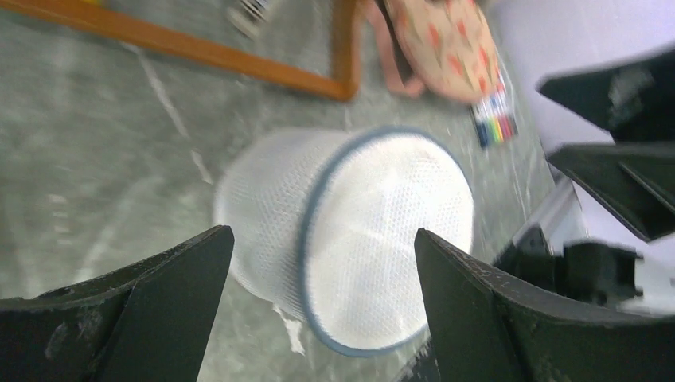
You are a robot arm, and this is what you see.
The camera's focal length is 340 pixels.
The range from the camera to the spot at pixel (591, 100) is 26.9 centimeters.
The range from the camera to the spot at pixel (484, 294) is 8.1 centimeters.
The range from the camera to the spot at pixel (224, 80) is 31.9 centimeters.
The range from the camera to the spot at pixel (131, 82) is 27.5 centimeters.
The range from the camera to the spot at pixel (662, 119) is 25.1 centimeters.
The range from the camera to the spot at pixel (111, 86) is 26.7 centimeters.
